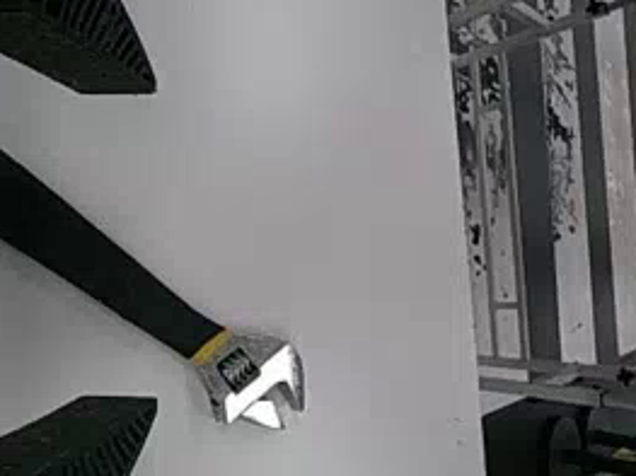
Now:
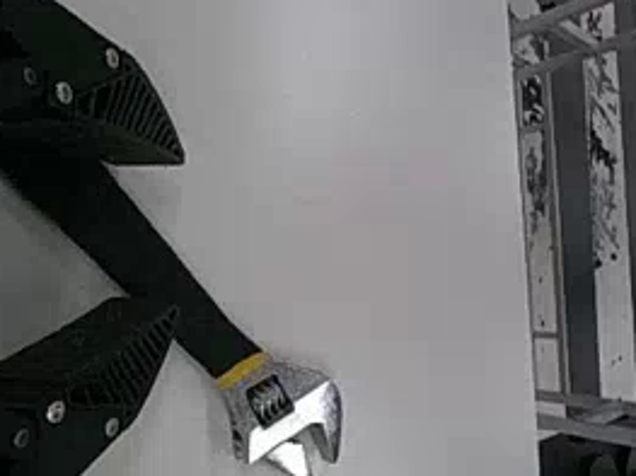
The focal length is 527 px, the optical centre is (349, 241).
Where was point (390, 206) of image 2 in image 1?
[336, 185]
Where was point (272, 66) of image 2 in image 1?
[224, 64]
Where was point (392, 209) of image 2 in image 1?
[339, 187]
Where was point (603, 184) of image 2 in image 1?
[561, 159]
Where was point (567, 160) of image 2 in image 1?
[524, 136]
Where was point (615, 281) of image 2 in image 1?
[573, 253]
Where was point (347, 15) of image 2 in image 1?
[292, 15]
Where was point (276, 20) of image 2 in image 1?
[227, 22]
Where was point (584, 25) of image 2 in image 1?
[540, 5]
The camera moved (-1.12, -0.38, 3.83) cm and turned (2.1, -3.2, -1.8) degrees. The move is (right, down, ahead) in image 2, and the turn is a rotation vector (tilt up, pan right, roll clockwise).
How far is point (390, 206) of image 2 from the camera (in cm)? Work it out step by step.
Match in image 1: (336, 185)
Lens distortion: small
Corrected for the turn = (336, 185) rotated by (-2.1, 3.2, 1.8) degrees = (367, 205)
Disparity in x = 367 - 390 = -23 px
Pixels from centre = 367 - 349 = 18 px
Depth = (focal length * move right - pixels from centre * move ahead) / disparity = (527 * (-1.12) - 18 * 3.83) / (-23) = (-590.24 - 68.94) / (-23) = -659.18 / (-23) = 28.7 cm
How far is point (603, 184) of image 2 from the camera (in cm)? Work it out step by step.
Match in image 1: (561, 159)
Lens distortion: small
Corrected for the turn = (561, 159) rotated by (-2.1, 3.2, 1.8) degrees = (597, 184)
Disparity in x = 597 - 603 = -6 px, too small to triangulate
Estimated depth: about 236.0 cm
